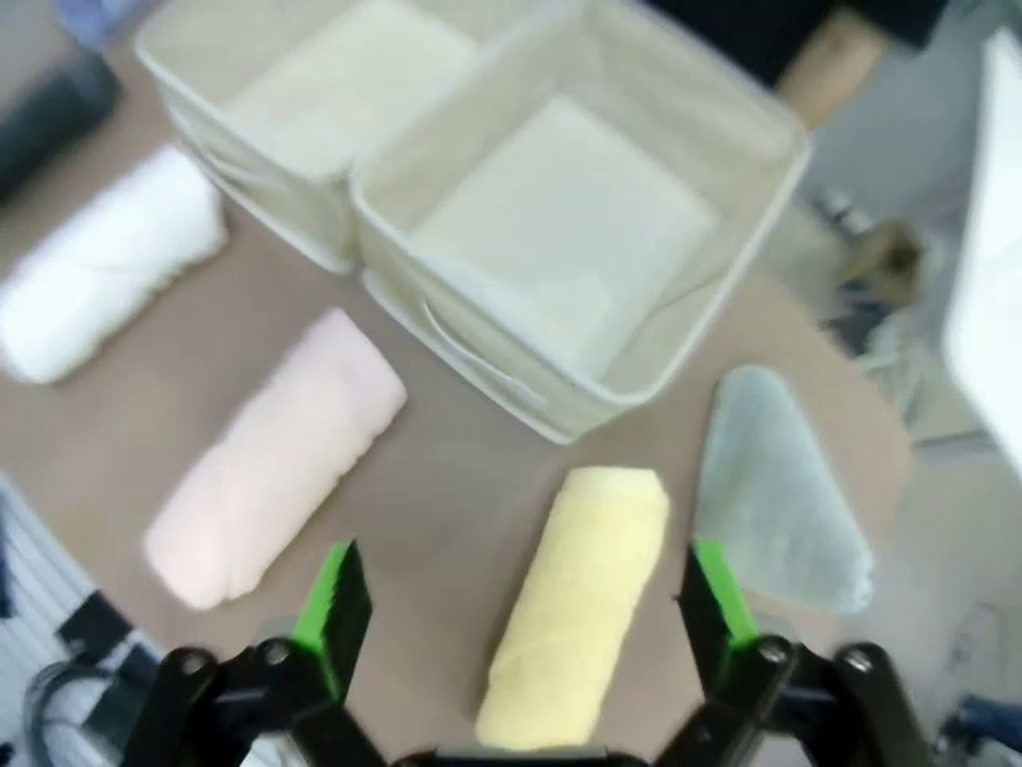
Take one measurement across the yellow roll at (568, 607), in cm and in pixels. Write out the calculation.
Real size ≈ 8.1 cm
Endpoints: (520, 589), (628, 630)
Size in pixels = √((628 − 520)² + (630 − 589)²) = 116 px
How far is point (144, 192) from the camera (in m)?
0.352
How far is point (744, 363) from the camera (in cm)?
49.9
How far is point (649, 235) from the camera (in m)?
0.494
